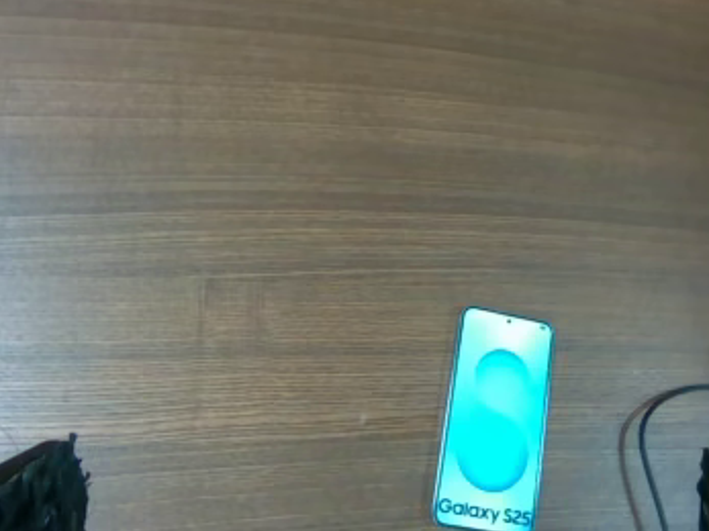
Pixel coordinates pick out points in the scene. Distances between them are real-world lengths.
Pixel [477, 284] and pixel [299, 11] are 25 centimeters apart.
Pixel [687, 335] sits 50 centimeters from the camera.
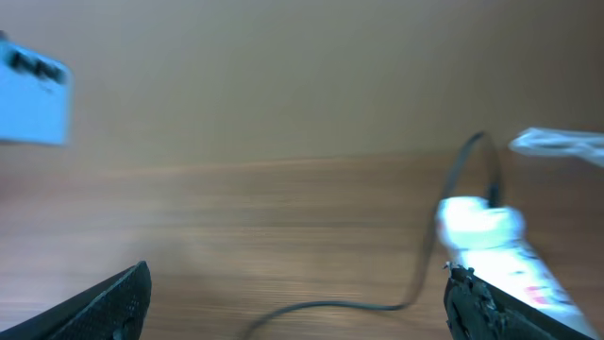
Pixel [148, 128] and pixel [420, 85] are 56 centimeters apart.
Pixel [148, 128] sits 66 centimeters from the camera.
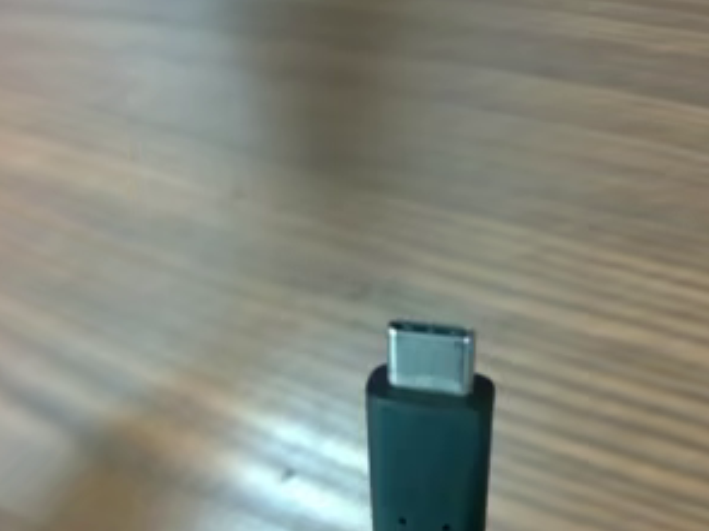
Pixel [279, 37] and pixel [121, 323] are 14 centimeters apart.
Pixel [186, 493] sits 33 centimeters from the camera.
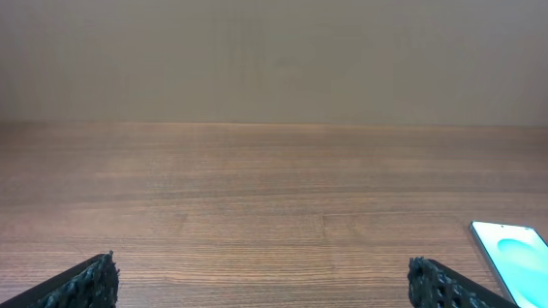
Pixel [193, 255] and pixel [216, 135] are 29 centimeters apart.
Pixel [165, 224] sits 36 centimeters from the camera.
